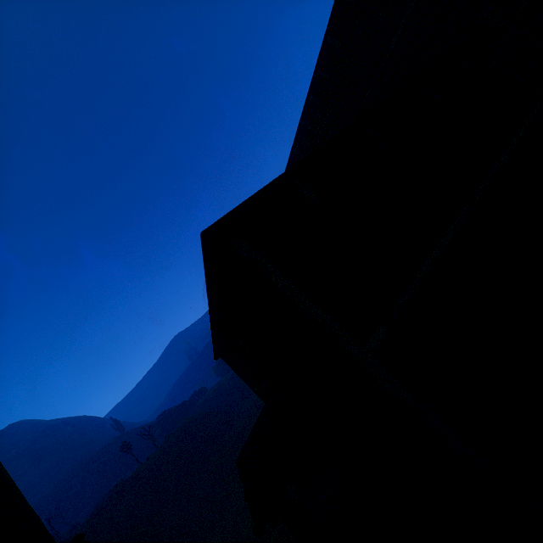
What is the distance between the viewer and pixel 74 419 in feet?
222

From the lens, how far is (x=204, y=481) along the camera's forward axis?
2297 centimetres

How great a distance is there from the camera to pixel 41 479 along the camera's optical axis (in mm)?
48812

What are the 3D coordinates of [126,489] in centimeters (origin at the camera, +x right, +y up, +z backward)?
(-1304, -1961, -2447)

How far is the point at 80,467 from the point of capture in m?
44.1

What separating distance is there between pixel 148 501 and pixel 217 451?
6.71 m

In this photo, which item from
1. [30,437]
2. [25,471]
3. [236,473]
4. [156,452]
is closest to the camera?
[236,473]

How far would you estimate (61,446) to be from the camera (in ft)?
182

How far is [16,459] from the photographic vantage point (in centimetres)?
5238

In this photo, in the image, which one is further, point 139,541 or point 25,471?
point 25,471

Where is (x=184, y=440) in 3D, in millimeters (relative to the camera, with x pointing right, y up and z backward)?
(-9354, -18206, -29203)

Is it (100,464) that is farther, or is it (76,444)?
(76,444)

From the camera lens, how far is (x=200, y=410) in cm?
4097

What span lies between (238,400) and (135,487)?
18667 mm

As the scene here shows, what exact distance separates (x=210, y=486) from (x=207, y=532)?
380 centimetres

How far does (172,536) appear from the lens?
61.2 ft

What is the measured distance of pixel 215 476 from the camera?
2314 centimetres

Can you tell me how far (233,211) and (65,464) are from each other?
70634 millimetres

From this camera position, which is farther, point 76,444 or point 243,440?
point 76,444

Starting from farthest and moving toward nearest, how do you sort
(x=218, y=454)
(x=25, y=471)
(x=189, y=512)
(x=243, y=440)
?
(x=25, y=471)
(x=218, y=454)
(x=243, y=440)
(x=189, y=512)

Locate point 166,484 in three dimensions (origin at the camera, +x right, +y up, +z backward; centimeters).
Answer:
(-884, -1793, -2291)

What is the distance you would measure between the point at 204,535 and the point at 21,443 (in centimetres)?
6798

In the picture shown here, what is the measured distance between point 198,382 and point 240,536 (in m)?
69.1
